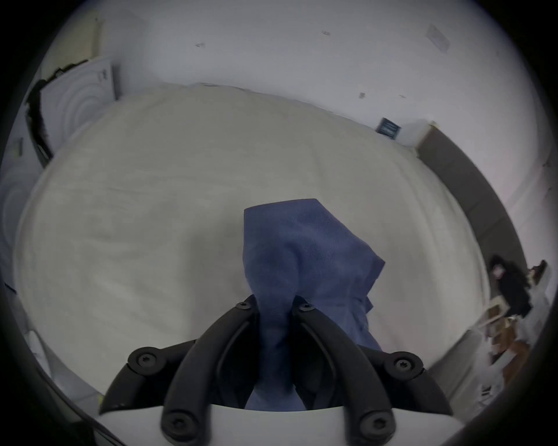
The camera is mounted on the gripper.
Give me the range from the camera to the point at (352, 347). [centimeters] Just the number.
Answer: 5.2
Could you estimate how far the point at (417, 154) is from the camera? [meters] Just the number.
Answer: 0.867
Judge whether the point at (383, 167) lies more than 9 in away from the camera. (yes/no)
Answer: Yes
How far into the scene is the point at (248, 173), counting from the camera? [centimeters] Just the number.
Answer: 29.3
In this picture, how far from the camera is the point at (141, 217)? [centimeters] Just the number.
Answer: 19.4
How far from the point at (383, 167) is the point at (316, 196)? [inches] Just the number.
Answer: 15.2
